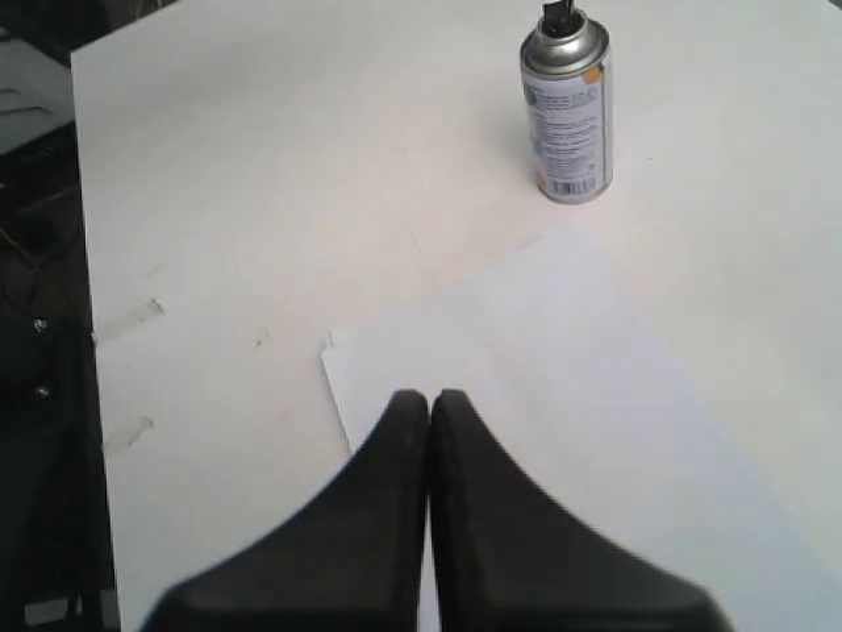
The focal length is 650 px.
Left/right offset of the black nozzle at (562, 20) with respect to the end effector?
Should be 9.1 cm right.
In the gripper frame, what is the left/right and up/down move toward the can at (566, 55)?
It's 9.5 cm right and 6.8 cm up.
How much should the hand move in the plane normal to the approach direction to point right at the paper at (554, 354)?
Go 9.5 cm right and 12.7 cm down.
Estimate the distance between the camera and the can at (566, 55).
Looks like 41.2 cm.
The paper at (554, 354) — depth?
It's roughly 45.1 cm from the lens.
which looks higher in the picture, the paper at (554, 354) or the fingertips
In the picture, the paper at (554, 354) appears higher than the fingertips.
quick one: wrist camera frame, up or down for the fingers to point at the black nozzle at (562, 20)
Up, toward the black nozzle at (562, 20).
